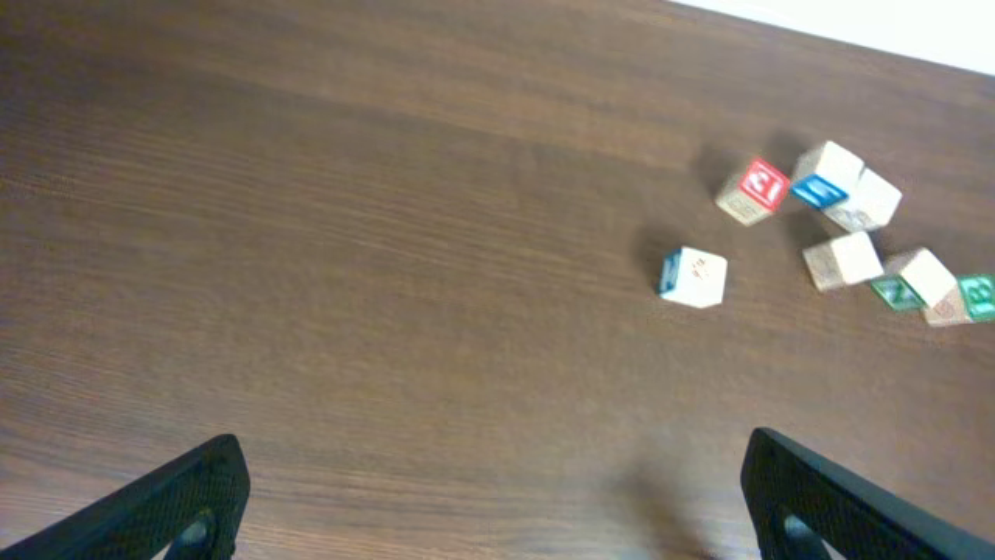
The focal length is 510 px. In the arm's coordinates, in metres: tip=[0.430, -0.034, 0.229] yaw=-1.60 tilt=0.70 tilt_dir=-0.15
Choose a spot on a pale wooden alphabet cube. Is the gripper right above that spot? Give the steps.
Pale wooden alphabet cube: at (844, 263)
Going straight down, the gripper lands at: (456, 418)
Offset right in the picture ≈ 0.264 m
Offset up in the picture ≈ 0.106 m
Picture right, in the arm's axes = (cos(yaw), sin(yaw)) = (cos(-1.60), sin(-1.60)) = (-0.029, -1.000)
Picture up, in the arm's axes = (-sin(yaw), cos(yaw)) = (1.000, -0.029)
Move = offset right × picture right + offset up × picture up = 0.264 × (-0.029, -1.000) + 0.106 × (1.000, -0.029) = (0.098, -0.267) m
Goal = tip + move = (0.430, -0.034) + (0.098, -0.267) = (0.528, -0.301) m
Distance to move = √(0.098² + (-0.267)²) = 0.284 m
Lined up (within 0.02 m)? 0.284 ≥ 0.02, so no
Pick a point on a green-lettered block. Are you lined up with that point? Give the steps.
Green-lettered block: at (899, 296)
Going straight down, the gripper lands at: (456, 418)
Offset right in the picture ≈ 0.318 m
Offset up in the picture ≈ 0.087 m
Picture right, in the arm's axes = (cos(yaw), sin(yaw)) = (cos(-1.60), sin(-1.60)) = (-0.029, -1.000)
Picture up, in the arm's axes = (-sin(yaw), cos(yaw)) = (1.000, -0.029)
Move = offset right × picture right + offset up × picture up = 0.318 × (-0.029, -1.000) + 0.087 × (1.000, -0.029) = (0.078, -0.321) m
Goal = tip + move = (0.430, -0.034) + (0.078, -0.321) = (0.508, -0.355) m
Distance to move = √(0.078² + (-0.321)²) = 0.330 m
Lined up (within 0.02 m)? 0.330 ≥ 0.02, so no
